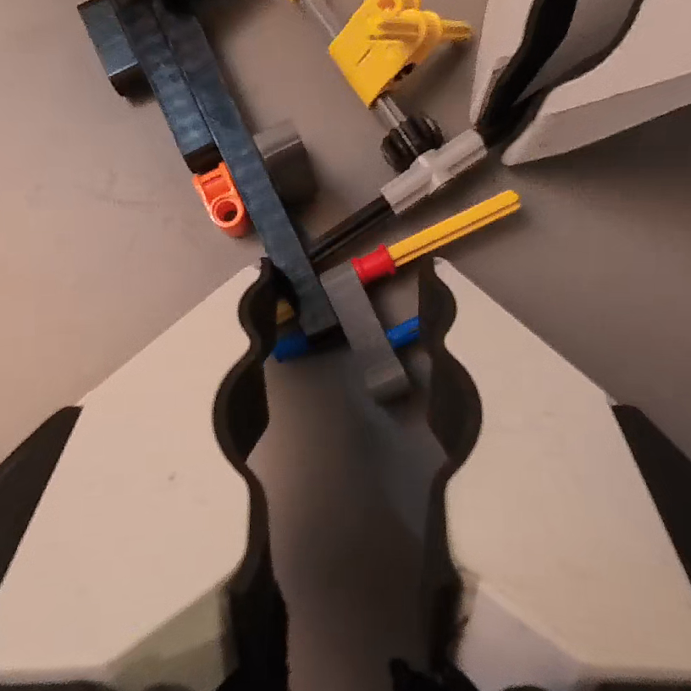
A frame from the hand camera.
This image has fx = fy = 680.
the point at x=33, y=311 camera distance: 0.156 m.
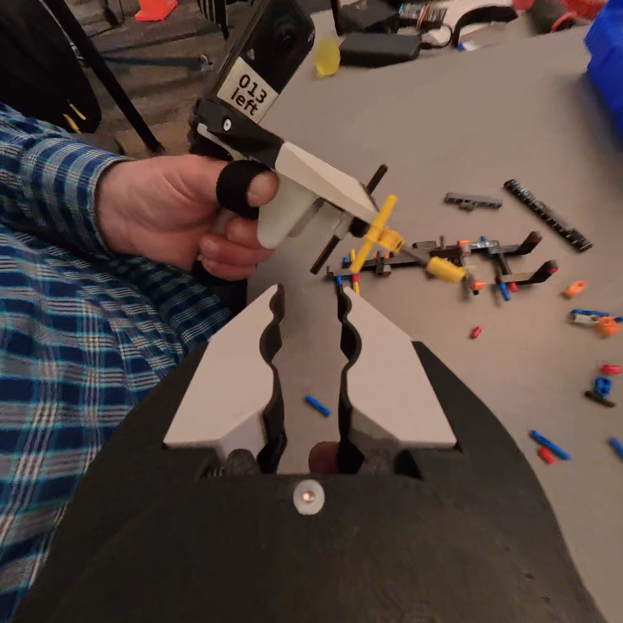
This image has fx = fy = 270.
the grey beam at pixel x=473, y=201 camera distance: 0.281 m.
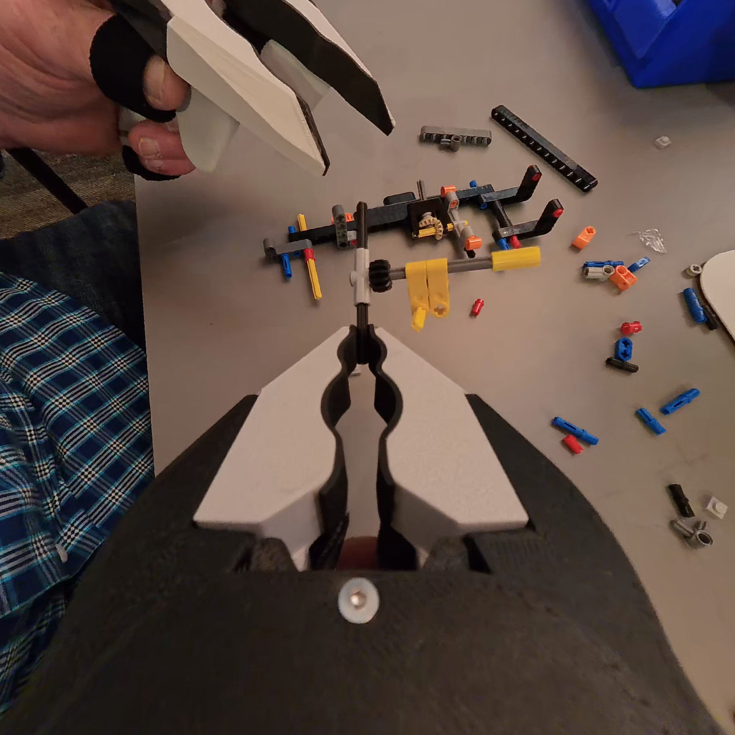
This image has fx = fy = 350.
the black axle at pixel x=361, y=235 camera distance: 0.146 m.
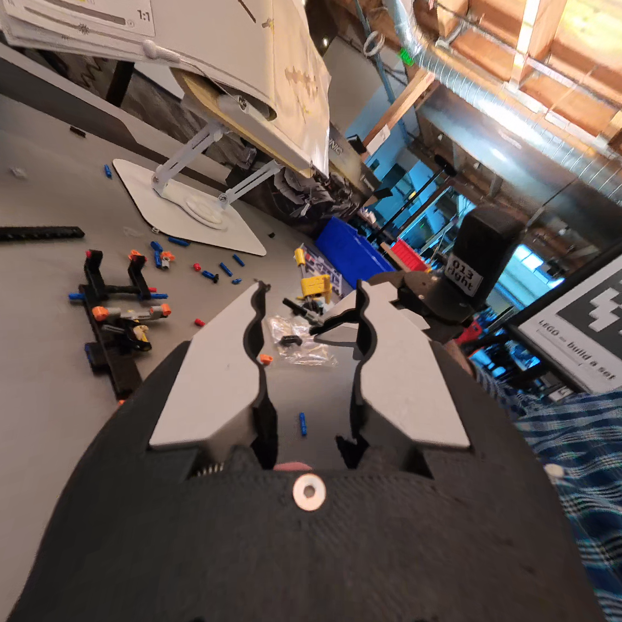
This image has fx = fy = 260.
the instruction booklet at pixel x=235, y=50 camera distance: 0.252 m.
